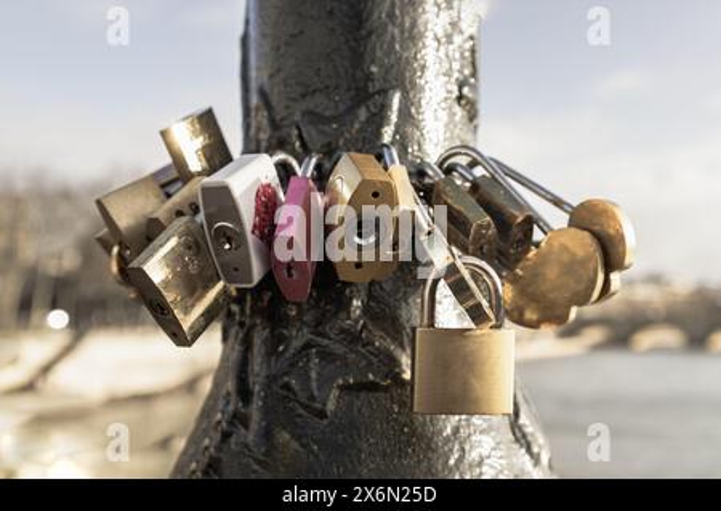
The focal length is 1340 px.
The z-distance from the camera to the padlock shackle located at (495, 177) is 22.4 inches.
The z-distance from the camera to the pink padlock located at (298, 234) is 20.9 inches.
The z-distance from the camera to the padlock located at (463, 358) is 20.1 inches.
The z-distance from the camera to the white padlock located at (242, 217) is 20.7 inches.
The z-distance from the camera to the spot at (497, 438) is 22.5 inches.
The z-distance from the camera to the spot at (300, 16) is 23.1 inches.
